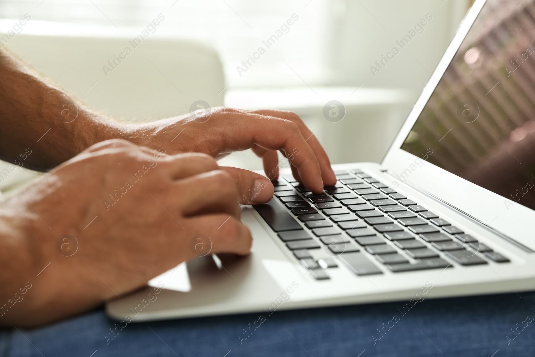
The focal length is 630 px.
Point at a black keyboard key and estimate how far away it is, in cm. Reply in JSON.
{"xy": [419, 265], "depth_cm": 33.1}
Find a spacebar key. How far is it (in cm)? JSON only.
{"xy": [277, 216], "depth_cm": 41.6}
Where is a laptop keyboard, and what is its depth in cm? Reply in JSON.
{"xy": [367, 229], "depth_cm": 38.4}
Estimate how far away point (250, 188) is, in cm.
44.5
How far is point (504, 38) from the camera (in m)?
0.46
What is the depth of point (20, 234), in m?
0.31
